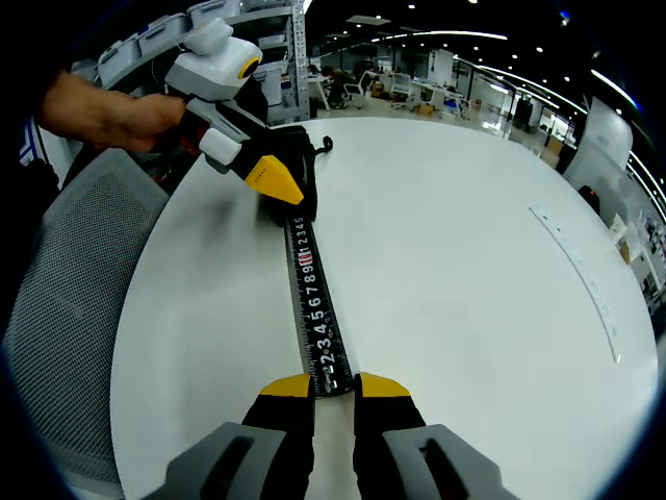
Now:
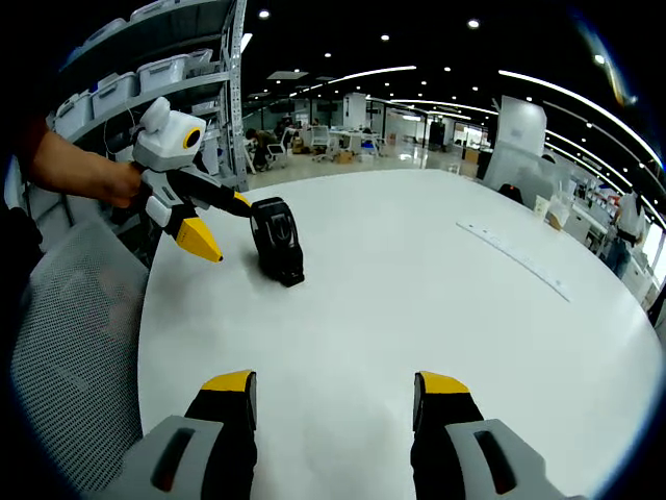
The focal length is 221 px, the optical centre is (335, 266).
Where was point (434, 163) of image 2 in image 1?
[517, 139]
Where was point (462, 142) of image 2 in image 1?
[547, 128]
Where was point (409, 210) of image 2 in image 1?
[476, 176]
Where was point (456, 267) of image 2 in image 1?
[514, 265]
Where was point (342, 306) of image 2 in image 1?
[344, 277]
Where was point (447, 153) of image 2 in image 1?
[531, 135]
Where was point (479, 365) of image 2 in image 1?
[485, 421]
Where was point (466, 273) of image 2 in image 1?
[524, 278]
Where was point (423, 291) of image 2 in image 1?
[460, 286]
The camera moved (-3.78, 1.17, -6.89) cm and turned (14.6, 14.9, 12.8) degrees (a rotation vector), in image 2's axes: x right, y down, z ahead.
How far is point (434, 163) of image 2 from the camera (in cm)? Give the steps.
In image 1: (517, 139)
Lens distortion: too large to triangulate
Depth by eye ~ 430.1 cm
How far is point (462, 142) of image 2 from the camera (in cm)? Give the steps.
In image 1: (547, 128)
Lens distortion: too large to triangulate
Depth by eye ~ 438.6 cm
